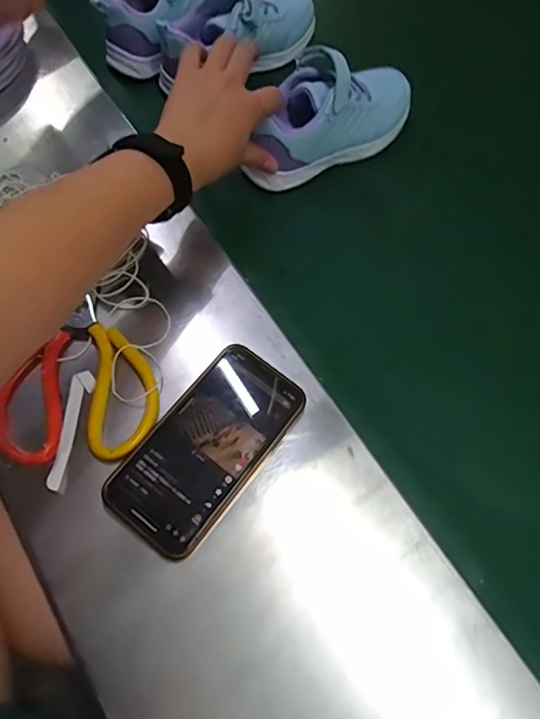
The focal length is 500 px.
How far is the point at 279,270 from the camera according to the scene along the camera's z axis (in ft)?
1.585

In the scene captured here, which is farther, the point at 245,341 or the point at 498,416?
the point at 498,416

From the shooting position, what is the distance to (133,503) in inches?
13.71

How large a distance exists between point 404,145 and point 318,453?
340mm

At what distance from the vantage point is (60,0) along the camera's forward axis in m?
0.681

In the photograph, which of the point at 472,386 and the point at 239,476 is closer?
the point at 239,476

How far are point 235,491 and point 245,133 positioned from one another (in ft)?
0.939

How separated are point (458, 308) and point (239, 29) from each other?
0.353 m

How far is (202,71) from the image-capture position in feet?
1.329

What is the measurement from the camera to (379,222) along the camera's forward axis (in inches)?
19.29

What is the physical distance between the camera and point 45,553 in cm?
41.1

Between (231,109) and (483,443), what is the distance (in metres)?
0.356

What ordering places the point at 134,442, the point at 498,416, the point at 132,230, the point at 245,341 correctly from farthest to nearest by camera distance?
the point at 498,416
the point at 245,341
the point at 134,442
the point at 132,230

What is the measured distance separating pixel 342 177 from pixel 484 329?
206 mm

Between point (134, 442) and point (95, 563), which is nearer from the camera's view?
point (134, 442)

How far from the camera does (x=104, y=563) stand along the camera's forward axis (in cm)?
42.8

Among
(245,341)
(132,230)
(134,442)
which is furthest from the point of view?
(245,341)

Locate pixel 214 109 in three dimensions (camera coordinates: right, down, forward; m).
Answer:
(-0.043, -0.195, 0.391)

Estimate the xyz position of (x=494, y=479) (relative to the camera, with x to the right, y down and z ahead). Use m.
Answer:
(0.194, 0.104, 0.433)

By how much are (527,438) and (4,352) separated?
1.339 ft

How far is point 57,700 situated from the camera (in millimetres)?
390

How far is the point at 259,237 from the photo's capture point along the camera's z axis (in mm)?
493

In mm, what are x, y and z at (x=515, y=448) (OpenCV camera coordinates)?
(214, 78, 436)
